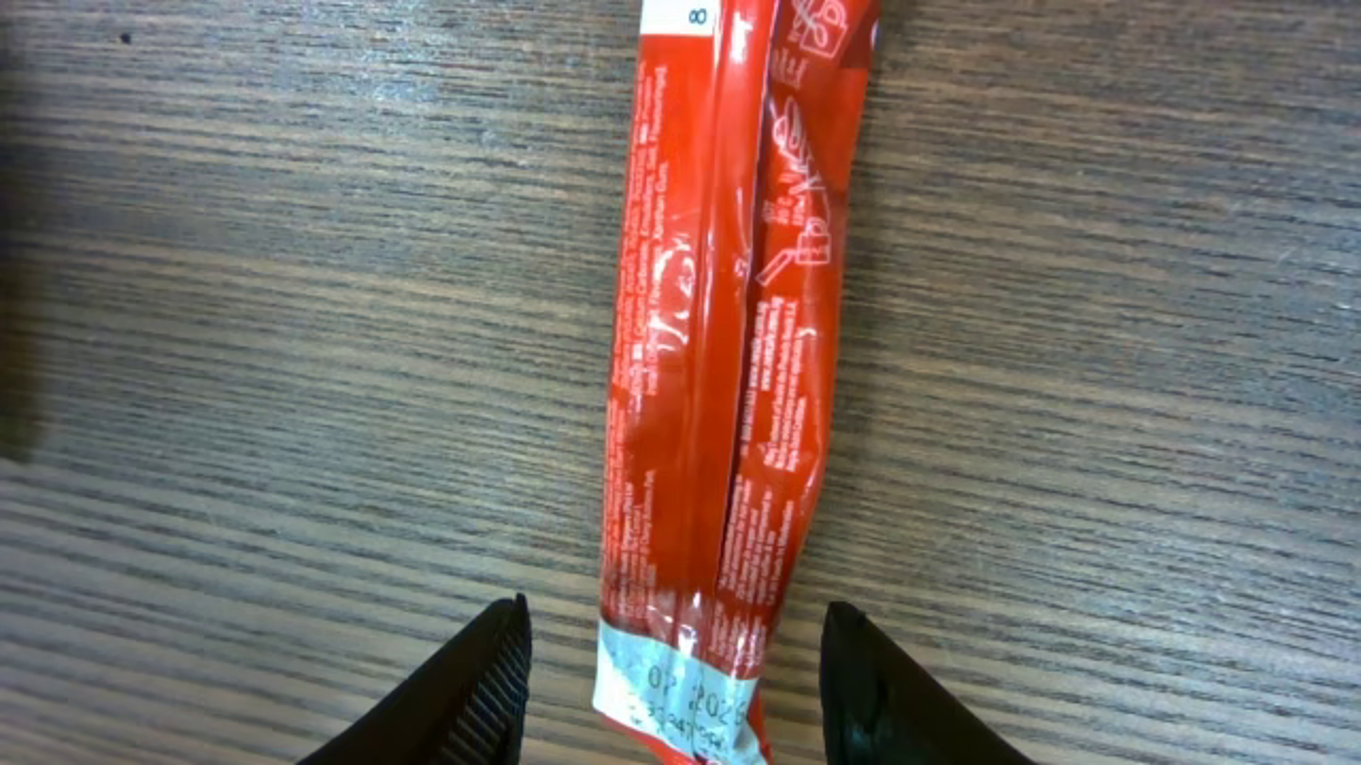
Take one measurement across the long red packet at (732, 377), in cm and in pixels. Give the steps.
Actual size ≈ 2.8 cm
Edge pixels: (612, 366), (830, 386)
Apparent size = √((830 - 612)² + (386 - 366)²) = 219 px
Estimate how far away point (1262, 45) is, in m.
0.074
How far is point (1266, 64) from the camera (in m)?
0.075
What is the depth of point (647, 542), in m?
0.093
